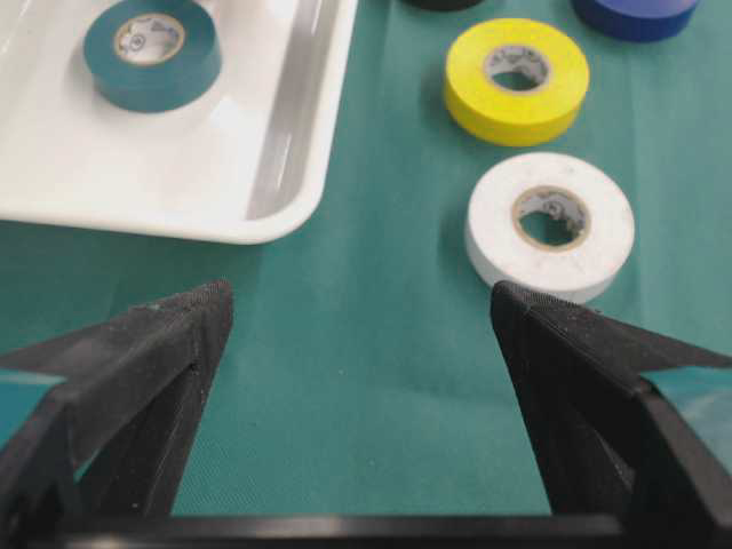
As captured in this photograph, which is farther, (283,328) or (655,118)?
(655,118)

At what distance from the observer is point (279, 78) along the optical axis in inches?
16.10

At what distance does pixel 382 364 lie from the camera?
1.075 feet

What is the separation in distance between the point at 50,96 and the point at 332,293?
200 mm

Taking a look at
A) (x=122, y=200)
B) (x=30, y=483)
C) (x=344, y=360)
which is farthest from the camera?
(x=122, y=200)

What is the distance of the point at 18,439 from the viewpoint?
0.294 ft

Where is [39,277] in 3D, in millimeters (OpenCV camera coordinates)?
(-157, 2, 349)

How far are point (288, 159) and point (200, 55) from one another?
0.252 ft

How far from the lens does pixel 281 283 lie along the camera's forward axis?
0.348 meters

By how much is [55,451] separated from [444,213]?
11.53 inches

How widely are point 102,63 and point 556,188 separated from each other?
0.806 feet

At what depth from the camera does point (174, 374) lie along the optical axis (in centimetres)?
13.1

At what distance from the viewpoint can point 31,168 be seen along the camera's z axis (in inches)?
14.90

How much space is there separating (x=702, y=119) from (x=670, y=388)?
0.347 m

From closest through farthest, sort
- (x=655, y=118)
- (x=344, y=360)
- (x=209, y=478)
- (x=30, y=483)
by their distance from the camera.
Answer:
1. (x=30, y=483)
2. (x=209, y=478)
3. (x=344, y=360)
4. (x=655, y=118)

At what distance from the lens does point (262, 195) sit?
0.372m

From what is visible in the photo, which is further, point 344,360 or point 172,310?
point 344,360

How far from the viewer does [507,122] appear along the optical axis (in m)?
0.373

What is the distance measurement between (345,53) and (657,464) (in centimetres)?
30.9

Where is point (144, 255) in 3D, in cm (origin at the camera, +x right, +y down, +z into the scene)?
(-10.8, -0.9, 35.5)

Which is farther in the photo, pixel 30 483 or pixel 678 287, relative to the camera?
pixel 678 287

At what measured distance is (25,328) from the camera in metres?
0.336

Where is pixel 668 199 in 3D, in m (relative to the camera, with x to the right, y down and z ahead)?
(0.154, -0.038, 0.371)
